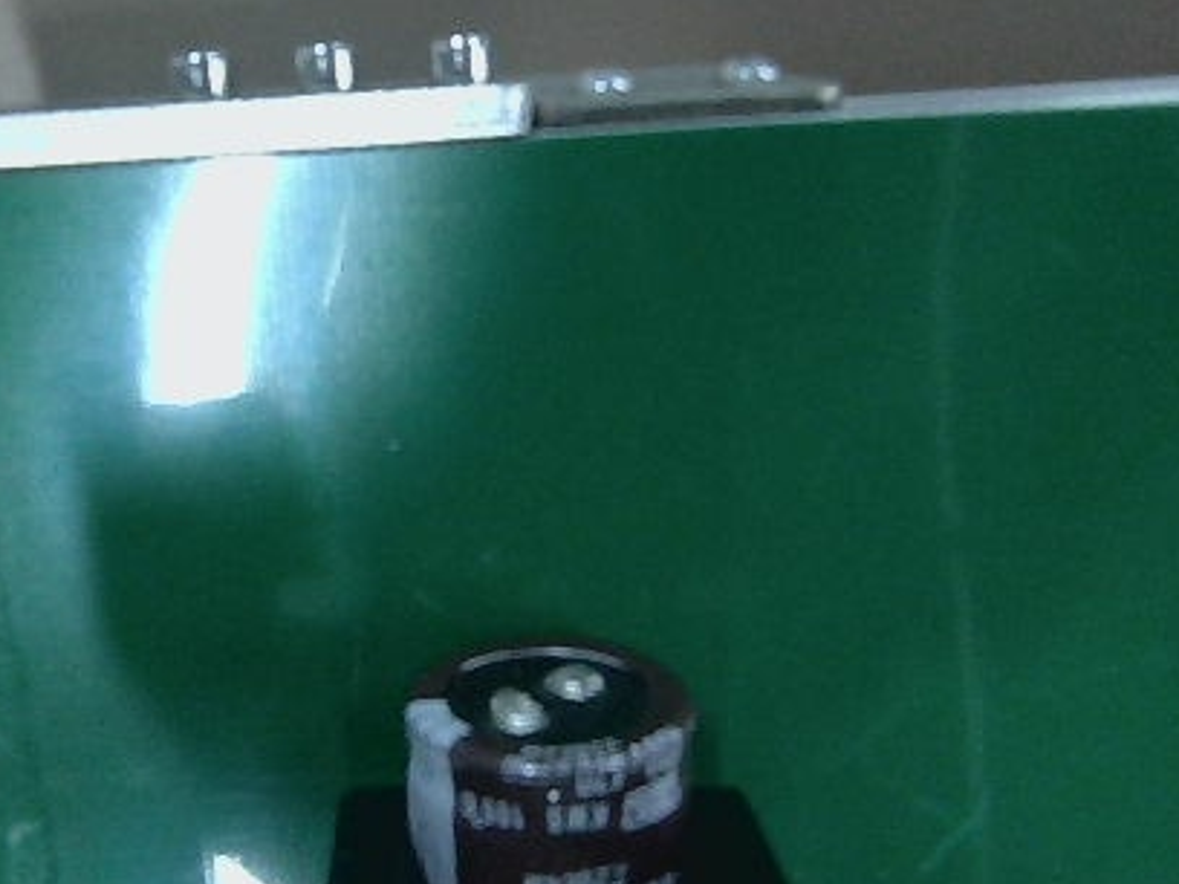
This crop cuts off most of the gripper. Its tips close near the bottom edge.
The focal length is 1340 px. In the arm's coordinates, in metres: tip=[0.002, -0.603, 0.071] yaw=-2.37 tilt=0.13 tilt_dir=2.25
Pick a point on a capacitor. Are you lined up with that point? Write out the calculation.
Capacitor: pixel (564, 842)
Going straight down, the gripper lands at: (539, 871)
Gap right in the picture ≈ 0.000 m
Gap up in the picture ≈ 0.019 m
Picture right, in the arm's axes = (cos(yaw), sin(yaw)) = (cos(-2.37), sin(-2.37)) = (-0.717, -0.697)
Picture up, in the arm's axes = (-sin(yaw), cos(yaw)) = (0.697, -0.717)
Move = gap right × picture right + gap up × picture up = 0.000 × (-0.717, -0.697) + 0.019 × (0.697, -0.717) = (0.013, -0.014) m
New position = tip + move = (0.002, -0.603) + (0.013, -0.014) = (0.015, -0.617) m
Length of the move = √(0.013² + (-0.014)²) = 0.019 m
Lined up (within 0.02 m)? 0.019 < 0.02, so yes
